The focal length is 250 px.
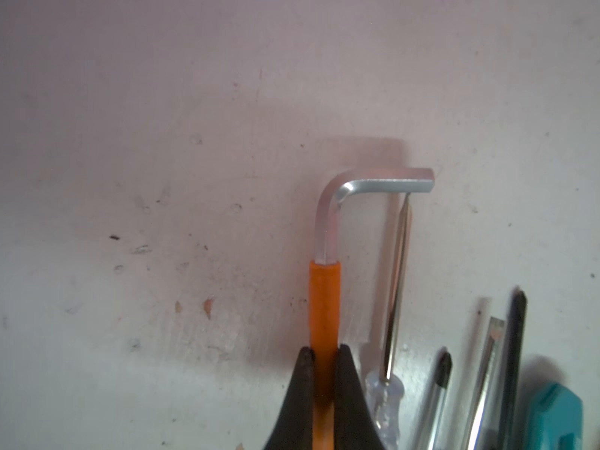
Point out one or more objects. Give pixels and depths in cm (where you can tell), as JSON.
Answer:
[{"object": "clear-handled screwdriver", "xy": [395, 280]}, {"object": "L-shaped hex key", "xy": [325, 300], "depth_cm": 8.7}]

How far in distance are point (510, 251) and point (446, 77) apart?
0.072 metres

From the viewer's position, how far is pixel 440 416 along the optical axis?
0.107 m

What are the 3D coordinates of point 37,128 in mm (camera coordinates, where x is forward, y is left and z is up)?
(106, 102, 35)

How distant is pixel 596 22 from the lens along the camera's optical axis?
0.089 m

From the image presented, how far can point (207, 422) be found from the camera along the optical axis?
11.4 cm

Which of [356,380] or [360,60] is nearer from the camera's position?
[356,380]

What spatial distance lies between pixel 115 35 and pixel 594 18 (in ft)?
0.613

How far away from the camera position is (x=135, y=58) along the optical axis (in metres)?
0.101

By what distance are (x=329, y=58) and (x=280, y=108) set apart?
0.086 ft

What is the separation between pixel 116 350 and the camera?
0.113 m

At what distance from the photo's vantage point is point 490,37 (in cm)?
9.2

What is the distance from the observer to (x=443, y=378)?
10.4 cm

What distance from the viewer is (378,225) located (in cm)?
10.1

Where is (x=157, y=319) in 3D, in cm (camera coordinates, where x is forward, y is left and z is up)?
(11.1, 5.9, -3.7)

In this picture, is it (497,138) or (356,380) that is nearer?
(356,380)

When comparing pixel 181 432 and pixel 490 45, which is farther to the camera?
pixel 181 432

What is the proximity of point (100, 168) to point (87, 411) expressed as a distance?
9.8 cm
